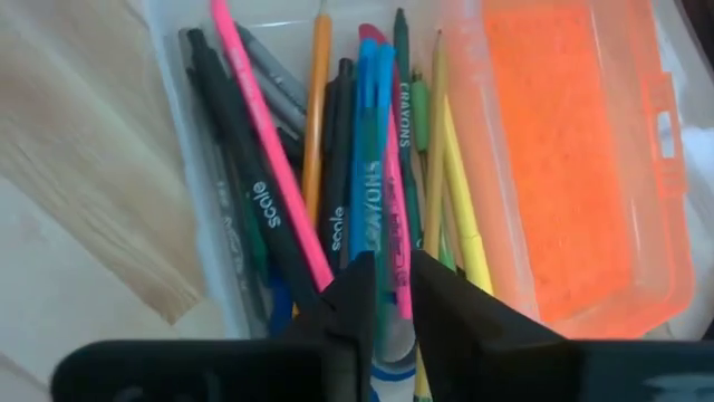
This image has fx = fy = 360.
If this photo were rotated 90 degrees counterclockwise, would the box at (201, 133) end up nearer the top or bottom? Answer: bottom
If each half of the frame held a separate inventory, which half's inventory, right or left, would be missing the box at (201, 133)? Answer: right
